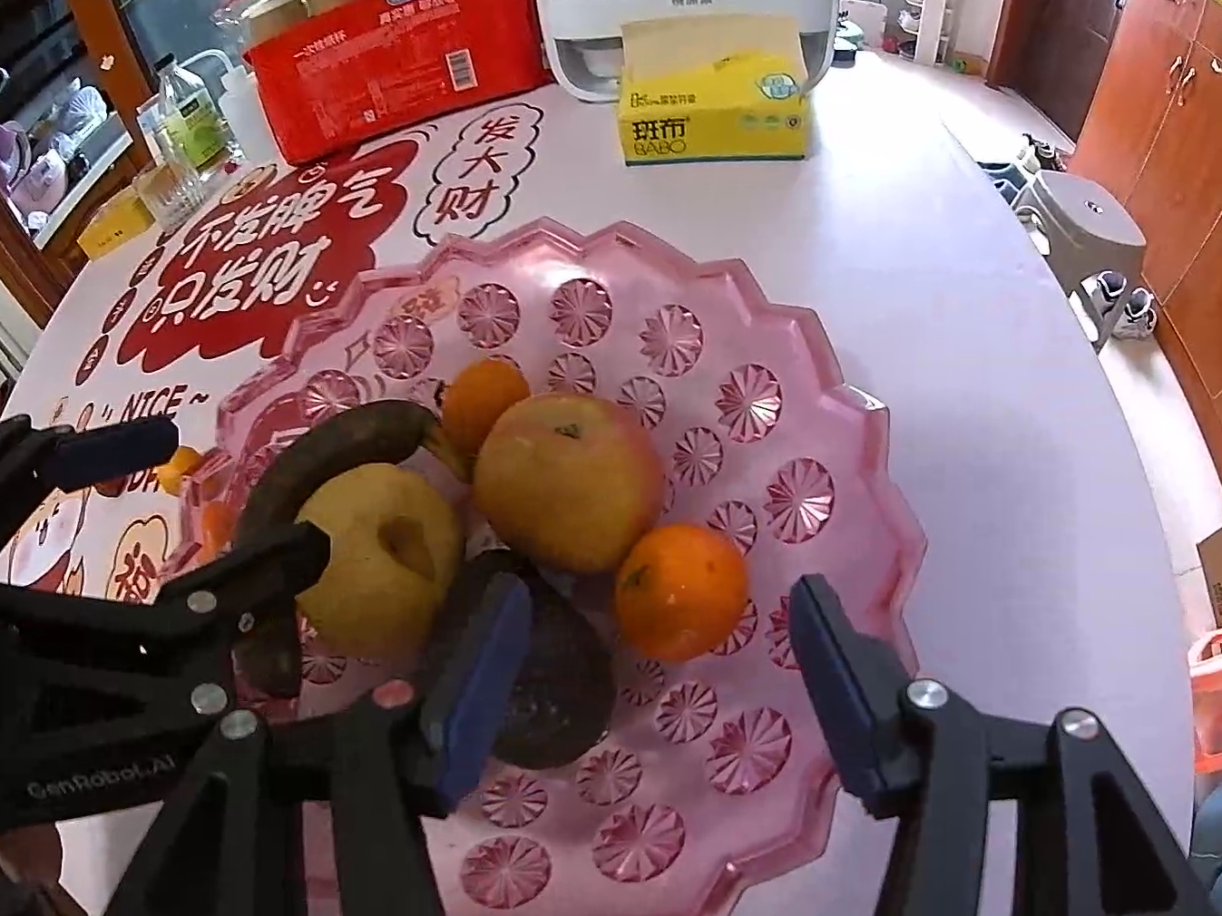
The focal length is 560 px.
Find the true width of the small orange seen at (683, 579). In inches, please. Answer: That'd be about 1.6 inches.
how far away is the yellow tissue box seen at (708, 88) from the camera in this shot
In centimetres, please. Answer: I'd say 32.7 centimetres.
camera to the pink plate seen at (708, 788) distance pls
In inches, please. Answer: Somewhere near 5.4 inches.
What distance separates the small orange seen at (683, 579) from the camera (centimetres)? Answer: Its depth is about 16.0 centimetres.
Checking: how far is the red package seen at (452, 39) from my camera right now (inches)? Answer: Around 15.2 inches.
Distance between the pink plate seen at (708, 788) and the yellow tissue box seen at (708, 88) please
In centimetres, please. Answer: Close to 39.3 centimetres.
